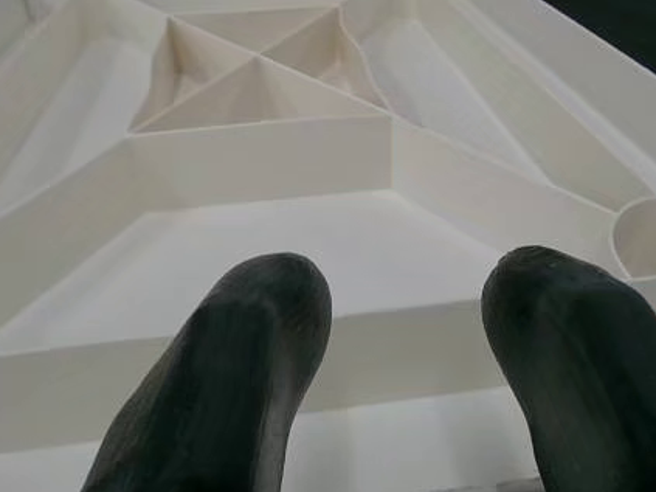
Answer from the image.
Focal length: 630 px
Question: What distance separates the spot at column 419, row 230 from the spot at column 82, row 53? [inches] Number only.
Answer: 11.8

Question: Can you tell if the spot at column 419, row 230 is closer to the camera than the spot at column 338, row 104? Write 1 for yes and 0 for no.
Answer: 1

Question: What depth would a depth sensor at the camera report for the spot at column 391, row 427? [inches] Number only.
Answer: 5.9

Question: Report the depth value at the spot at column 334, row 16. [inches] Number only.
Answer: 14.7

